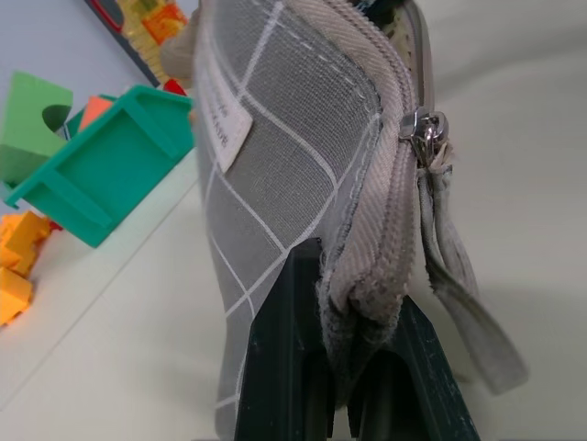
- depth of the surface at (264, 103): 11 centimetres
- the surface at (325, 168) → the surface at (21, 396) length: 25 centimetres
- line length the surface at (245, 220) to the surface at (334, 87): 6 centimetres
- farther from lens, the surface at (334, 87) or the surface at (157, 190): The surface at (157, 190)
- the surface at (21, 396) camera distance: 23 centimetres
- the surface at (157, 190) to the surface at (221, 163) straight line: 24 centimetres
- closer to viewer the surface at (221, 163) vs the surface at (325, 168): The surface at (325, 168)
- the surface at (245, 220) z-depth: 13 centimetres
